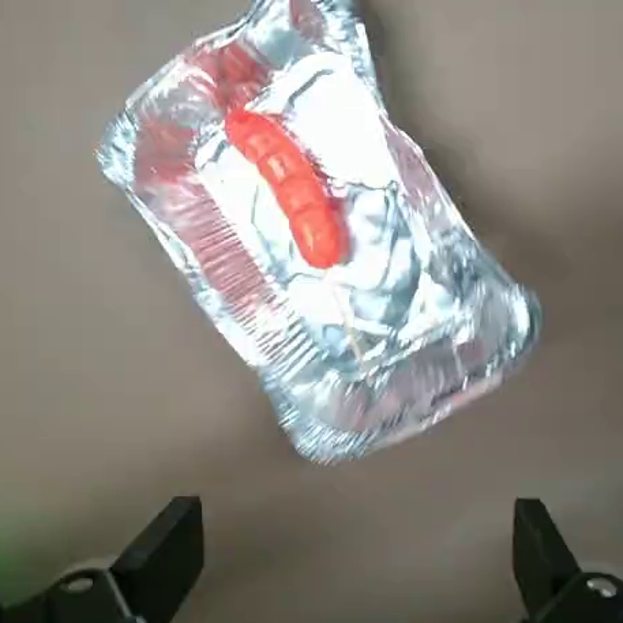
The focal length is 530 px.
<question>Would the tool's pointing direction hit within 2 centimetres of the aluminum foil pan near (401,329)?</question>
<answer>No.</answer>
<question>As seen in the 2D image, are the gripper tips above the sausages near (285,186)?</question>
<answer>No.</answer>
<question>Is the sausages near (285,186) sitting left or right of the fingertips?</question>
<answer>Left, that's it.</answer>
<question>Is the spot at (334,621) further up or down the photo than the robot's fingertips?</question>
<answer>The spot at (334,621) is further down in the photo.</answer>
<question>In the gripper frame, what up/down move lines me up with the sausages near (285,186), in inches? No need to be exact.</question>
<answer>The gripper should go 5 inches up.</answer>
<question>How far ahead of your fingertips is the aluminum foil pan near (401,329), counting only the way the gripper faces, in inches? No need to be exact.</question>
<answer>7 inches along the approach axis.</answer>
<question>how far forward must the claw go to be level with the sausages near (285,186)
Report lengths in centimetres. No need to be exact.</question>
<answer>It's 16 centimetres.</answer>
